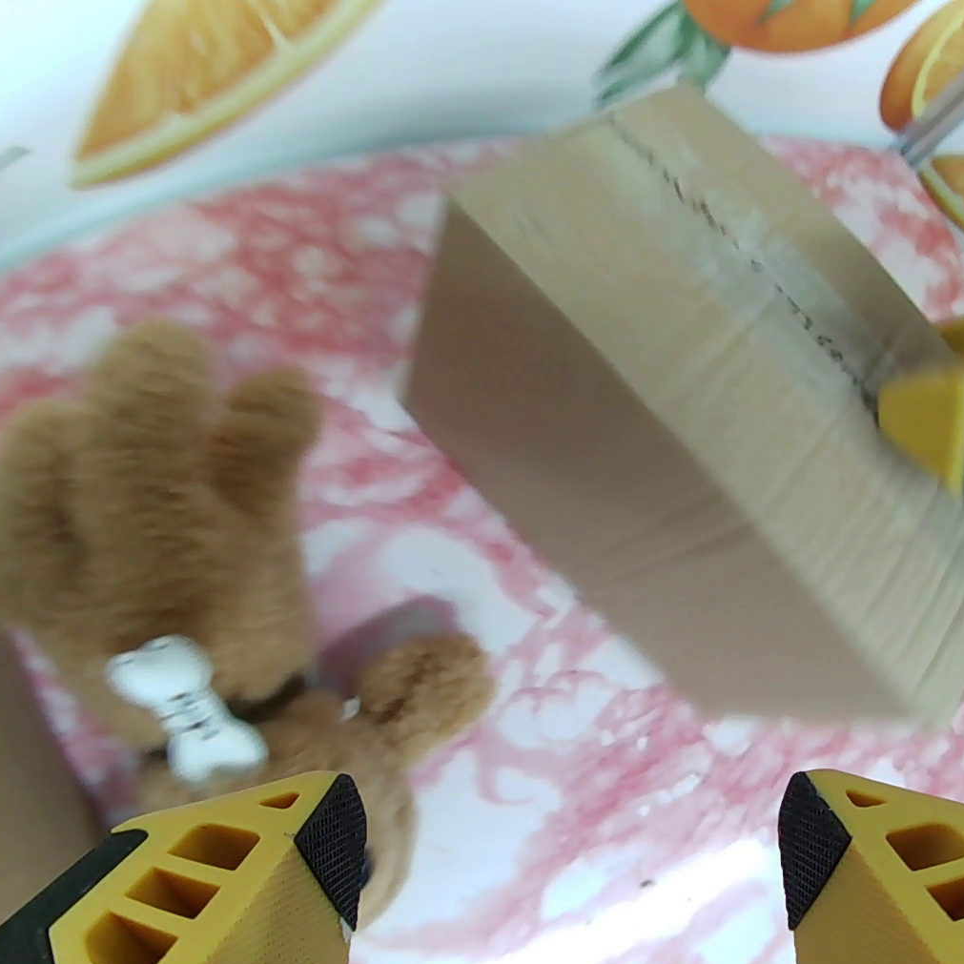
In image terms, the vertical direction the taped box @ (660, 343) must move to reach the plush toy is down.
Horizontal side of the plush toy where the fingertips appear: right
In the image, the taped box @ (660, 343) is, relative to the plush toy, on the right.
